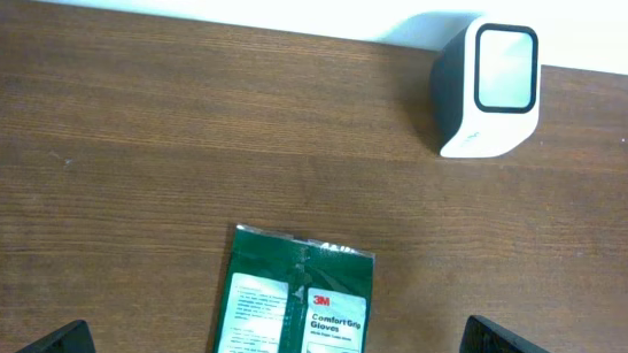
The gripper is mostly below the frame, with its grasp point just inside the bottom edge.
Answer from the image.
The sideways correction needed to align the end effector with the packet is 0.5 inches right.
Counting only the direction the gripper points, the packet is ahead of the jaw tips by 7.4 inches.
